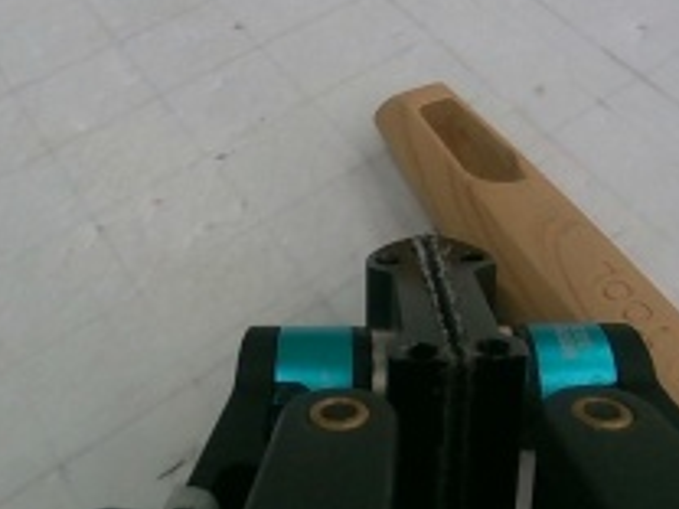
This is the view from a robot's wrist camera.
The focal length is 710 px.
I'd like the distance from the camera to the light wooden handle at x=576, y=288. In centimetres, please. 9.1 centimetres
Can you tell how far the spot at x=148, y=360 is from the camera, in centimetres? 11.1 centimetres
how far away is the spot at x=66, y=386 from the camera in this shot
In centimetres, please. 11.0 centimetres
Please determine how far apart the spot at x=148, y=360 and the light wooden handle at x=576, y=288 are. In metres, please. 0.065 metres
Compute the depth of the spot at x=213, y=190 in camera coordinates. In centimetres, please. 12.9 centimetres
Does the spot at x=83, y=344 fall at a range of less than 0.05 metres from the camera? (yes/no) no
